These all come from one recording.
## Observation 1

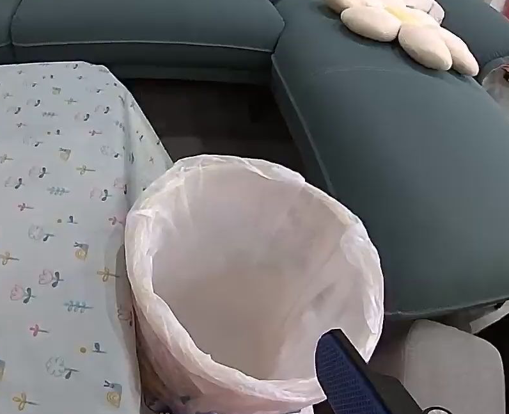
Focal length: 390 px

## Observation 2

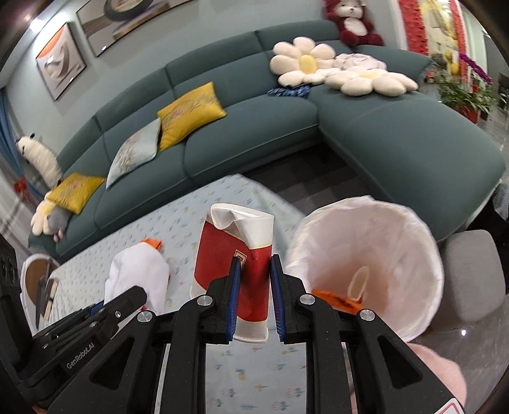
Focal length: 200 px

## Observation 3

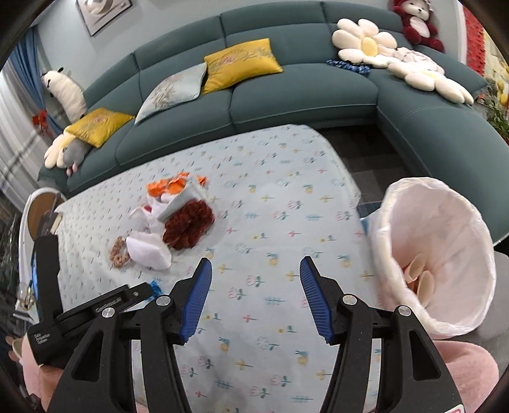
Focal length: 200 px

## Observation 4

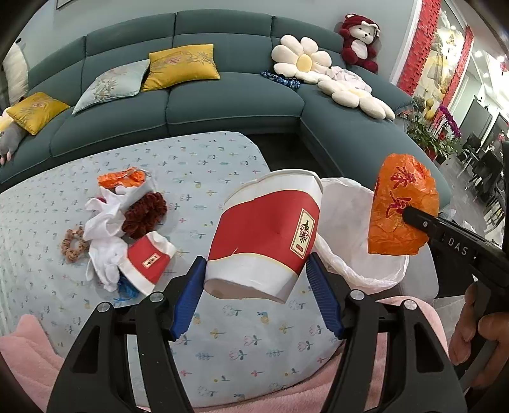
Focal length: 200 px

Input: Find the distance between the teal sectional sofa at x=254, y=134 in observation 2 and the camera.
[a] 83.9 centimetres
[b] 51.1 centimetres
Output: a
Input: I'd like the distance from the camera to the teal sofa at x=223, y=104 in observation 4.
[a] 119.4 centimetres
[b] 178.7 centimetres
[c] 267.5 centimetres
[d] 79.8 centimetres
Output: d
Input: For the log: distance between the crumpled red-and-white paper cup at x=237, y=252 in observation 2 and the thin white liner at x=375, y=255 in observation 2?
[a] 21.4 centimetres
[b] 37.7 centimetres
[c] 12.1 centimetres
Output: b
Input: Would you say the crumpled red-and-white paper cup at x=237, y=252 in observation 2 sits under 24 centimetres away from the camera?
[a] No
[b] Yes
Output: b
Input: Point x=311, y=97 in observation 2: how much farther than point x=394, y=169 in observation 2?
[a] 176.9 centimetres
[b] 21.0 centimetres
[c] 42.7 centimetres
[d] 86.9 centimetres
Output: c
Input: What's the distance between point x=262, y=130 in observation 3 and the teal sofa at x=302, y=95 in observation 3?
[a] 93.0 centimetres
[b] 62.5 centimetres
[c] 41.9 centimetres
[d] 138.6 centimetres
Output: c
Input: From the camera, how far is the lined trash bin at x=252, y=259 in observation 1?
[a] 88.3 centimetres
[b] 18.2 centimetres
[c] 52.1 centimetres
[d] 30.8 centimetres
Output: c
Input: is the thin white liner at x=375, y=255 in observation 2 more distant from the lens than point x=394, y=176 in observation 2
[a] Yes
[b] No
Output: b
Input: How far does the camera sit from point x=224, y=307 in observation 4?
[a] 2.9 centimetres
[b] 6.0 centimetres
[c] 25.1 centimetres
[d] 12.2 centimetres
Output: c
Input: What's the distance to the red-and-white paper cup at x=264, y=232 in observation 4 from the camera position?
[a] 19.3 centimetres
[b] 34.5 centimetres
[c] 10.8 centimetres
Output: c
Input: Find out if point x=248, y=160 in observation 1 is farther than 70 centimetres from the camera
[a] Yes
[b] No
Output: b
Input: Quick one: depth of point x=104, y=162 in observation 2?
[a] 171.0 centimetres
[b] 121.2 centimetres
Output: b
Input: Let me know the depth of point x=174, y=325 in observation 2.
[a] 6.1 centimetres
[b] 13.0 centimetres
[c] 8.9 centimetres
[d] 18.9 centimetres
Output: a
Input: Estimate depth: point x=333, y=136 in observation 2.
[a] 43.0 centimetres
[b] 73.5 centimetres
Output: b
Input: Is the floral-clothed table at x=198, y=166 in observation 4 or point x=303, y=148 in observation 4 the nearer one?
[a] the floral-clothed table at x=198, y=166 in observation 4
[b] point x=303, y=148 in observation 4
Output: a
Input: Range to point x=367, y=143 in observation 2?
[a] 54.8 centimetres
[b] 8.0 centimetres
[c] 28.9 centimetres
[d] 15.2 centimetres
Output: a
